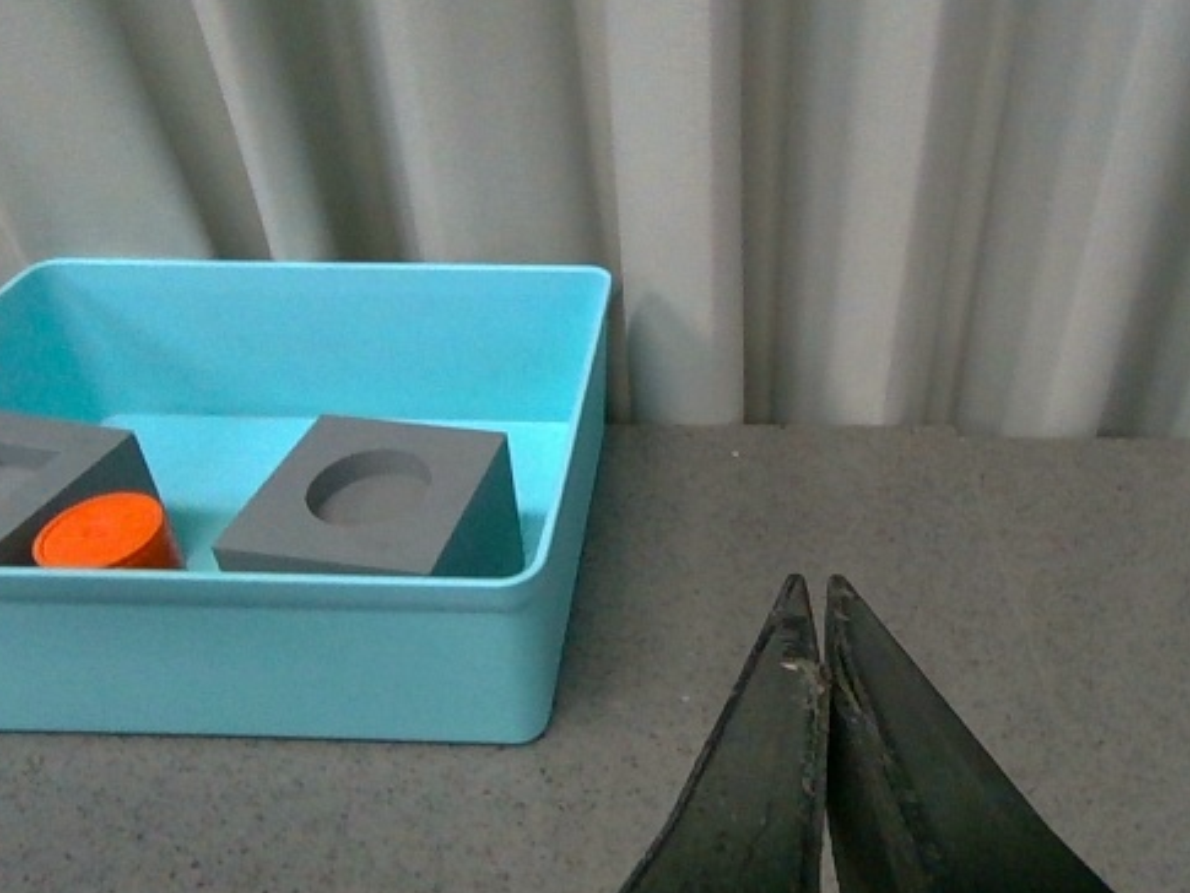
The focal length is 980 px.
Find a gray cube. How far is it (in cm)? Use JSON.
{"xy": [374, 494], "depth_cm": 41.9}
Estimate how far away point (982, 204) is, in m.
0.550
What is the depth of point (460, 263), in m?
0.551
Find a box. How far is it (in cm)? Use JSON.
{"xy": [214, 359], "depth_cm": 56.2}
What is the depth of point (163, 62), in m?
0.503
